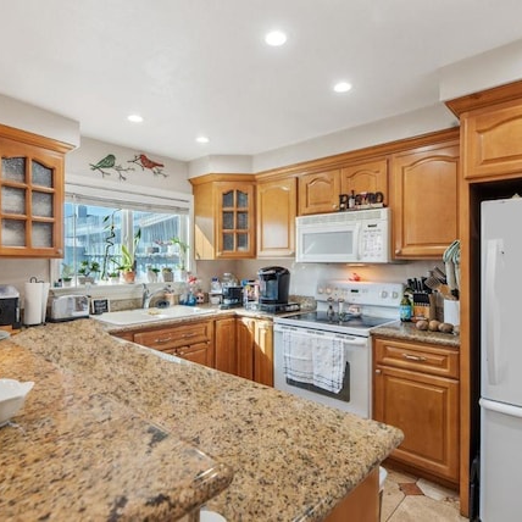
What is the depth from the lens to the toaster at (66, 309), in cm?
265.4
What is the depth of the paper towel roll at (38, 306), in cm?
245.1
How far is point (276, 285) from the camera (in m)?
3.321
